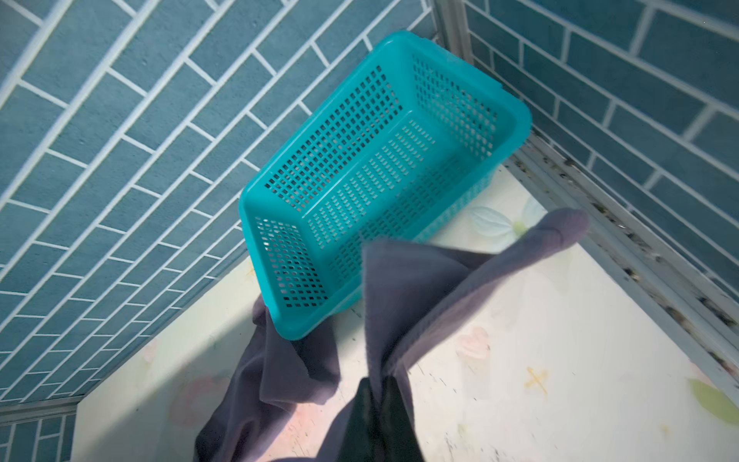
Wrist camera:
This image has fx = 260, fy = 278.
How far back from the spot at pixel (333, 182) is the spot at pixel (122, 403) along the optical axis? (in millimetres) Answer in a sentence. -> The extra depth of the spot at pixel (122, 403) over the spot at pixel (333, 182) is 116 millimeters.
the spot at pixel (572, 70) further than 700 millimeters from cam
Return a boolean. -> False
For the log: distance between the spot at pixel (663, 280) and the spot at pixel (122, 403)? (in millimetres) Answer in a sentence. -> Taking depth into account, the spot at pixel (663, 280) and the spot at pixel (122, 403) are 980 millimeters apart.
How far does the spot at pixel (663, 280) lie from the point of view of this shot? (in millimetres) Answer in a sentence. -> The camera sees the spot at pixel (663, 280) at a depth of 270 millimeters.
